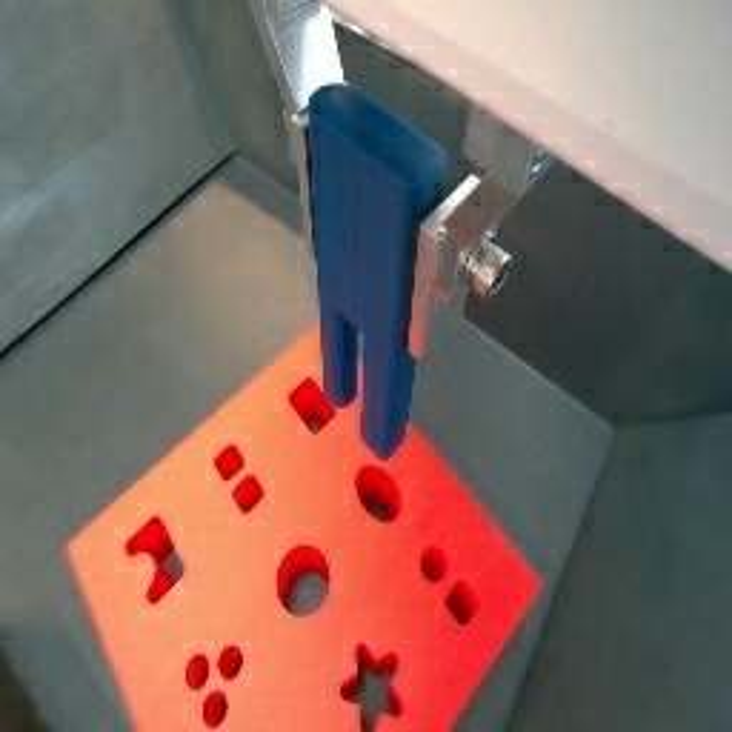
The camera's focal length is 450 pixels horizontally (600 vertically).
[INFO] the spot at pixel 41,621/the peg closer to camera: The peg.
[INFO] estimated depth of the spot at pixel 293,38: 4.7 inches.
